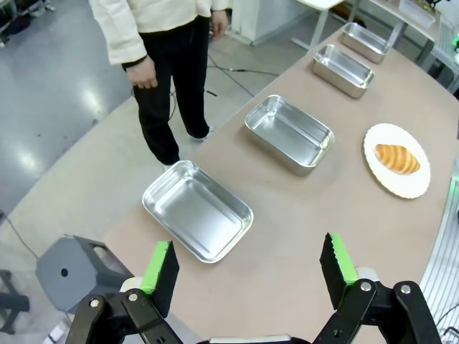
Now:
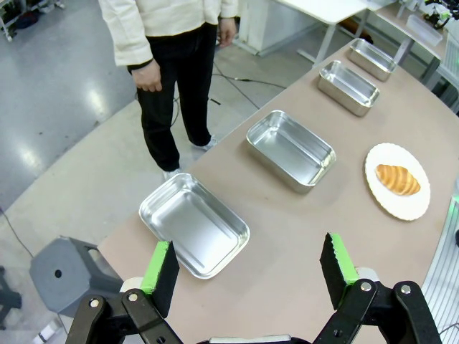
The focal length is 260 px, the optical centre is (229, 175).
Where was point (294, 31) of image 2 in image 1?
[286, 20]
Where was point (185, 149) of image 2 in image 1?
[184, 142]
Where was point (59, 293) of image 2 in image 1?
[66, 292]
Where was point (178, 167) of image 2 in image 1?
[178, 159]
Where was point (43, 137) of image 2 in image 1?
[41, 139]
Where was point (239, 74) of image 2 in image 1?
[233, 64]
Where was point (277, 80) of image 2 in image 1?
[272, 69]
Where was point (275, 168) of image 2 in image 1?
[275, 151]
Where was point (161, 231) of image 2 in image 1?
[166, 219]
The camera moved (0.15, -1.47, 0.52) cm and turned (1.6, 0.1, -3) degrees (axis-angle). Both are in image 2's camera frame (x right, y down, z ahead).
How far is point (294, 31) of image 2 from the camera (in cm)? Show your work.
Match in image 1: (286, 20)
Lens distortion: too large to triangulate
Depth by eye ≈ 226.9 cm
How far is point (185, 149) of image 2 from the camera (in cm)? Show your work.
Match in image 1: (184, 142)
Lens distortion: small
Without the rotation = (184, 142) rotated by (-1.6, -0.1, 3) degrees = (185, 147)
Disparity in y = 147 - 149 = -2 px, too small to triangulate
Depth by eye ≈ 163.1 cm
